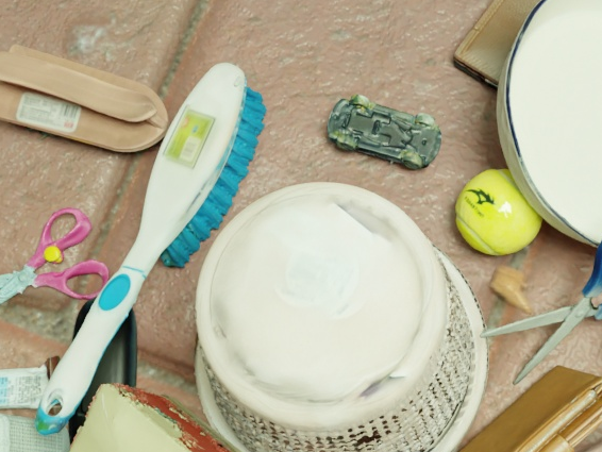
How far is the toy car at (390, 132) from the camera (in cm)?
77.1
